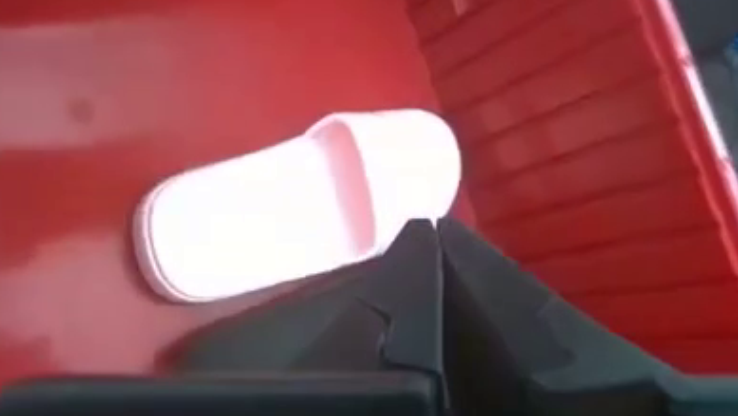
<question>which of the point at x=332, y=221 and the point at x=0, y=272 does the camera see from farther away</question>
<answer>Looks like the point at x=332, y=221.</answer>
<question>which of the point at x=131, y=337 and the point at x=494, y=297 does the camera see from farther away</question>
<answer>Looks like the point at x=131, y=337.</answer>
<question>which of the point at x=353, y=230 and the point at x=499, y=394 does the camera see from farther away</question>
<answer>Looks like the point at x=353, y=230.</answer>
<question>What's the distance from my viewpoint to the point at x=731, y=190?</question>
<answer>Depth: 36.8 cm.</answer>
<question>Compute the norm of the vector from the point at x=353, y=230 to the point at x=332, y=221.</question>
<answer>They're about 1.5 cm apart.</answer>
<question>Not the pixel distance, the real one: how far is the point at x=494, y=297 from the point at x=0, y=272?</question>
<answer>Roughly 32.9 cm.</answer>
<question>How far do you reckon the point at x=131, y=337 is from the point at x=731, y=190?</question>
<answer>Approximately 36.2 cm.</answer>
